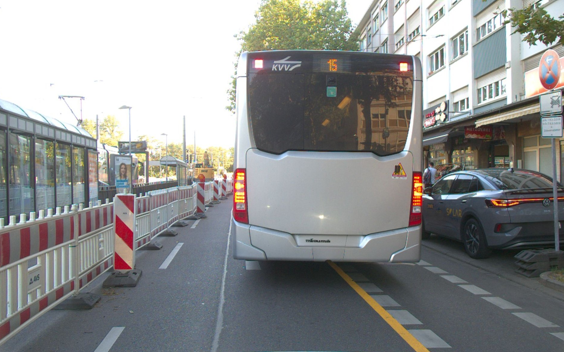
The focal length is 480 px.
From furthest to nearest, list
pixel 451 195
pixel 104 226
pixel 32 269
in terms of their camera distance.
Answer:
pixel 451 195, pixel 104 226, pixel 32 269

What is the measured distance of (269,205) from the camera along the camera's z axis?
6.21m

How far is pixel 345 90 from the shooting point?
20.4ft

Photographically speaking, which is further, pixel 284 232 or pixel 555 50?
pixel 555 50

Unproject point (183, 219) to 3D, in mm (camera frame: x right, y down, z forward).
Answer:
(-3231, 1379, 15967)

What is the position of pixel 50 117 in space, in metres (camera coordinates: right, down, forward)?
(-6.34, -1.52, 13.32)

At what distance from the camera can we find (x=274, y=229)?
6.19 meters

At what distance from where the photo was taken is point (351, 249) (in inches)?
244

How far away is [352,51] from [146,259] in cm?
500

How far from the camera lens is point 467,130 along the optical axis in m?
20.4

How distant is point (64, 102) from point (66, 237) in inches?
889

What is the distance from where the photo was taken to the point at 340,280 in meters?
6.51

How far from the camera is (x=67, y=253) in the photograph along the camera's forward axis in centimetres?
529

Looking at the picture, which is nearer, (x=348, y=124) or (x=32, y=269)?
(x=32, y=269)

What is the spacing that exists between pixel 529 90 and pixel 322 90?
11516 mm

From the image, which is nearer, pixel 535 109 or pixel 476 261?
pixel 476 261

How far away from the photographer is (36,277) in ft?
14.7

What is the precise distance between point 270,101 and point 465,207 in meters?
5.07

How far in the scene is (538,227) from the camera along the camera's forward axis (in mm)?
7911

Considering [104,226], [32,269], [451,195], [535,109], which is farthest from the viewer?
[535,109]

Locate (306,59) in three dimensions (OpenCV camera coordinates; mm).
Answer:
(318, -1417, 6162)

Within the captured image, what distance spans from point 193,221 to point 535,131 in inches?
514

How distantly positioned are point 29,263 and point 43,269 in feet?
1.17
